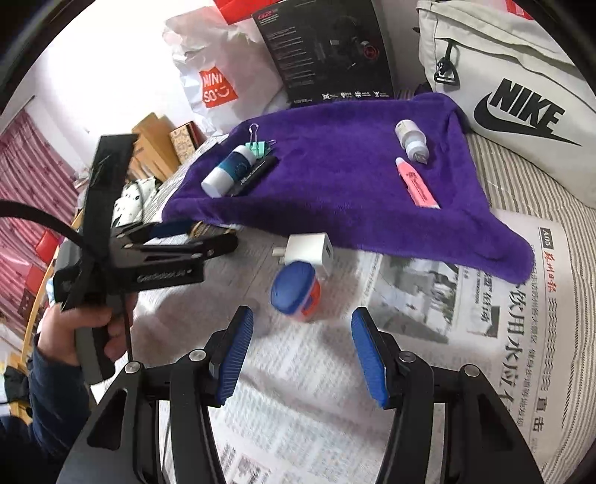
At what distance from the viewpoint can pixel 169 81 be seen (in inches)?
20.96

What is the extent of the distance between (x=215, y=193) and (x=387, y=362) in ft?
0.855

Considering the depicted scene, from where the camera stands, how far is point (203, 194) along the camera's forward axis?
280 mm

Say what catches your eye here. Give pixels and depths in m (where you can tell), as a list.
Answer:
- blue-lidded jar [296, 290]: 0.136 m
- black box [328, 48]
- Miniso bag [220, 89]: 0.327 m
- white charger plug [309, 253]: 0.157 m
- Nike bag [522, 101]

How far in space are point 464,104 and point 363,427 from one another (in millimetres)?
338

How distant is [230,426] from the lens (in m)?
0.122

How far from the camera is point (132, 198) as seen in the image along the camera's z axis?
3.423 ft

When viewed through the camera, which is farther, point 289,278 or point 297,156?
point 297,156

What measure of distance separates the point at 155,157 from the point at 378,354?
104.6 cm

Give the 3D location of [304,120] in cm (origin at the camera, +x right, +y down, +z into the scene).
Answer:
(0.3, -20.2, 30.6)

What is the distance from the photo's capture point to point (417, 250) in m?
0.145

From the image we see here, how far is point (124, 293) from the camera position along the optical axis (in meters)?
0.118

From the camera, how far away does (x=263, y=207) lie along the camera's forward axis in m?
0.192

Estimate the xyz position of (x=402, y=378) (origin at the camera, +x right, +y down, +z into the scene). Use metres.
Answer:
(0.035, 0.044, 0.067)

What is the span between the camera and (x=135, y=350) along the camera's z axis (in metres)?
0.185

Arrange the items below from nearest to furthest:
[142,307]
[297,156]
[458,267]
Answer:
[458,267]
[142,307]
[297,156]

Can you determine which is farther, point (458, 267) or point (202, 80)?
point (202, 80)

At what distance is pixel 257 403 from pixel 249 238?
15.3cm
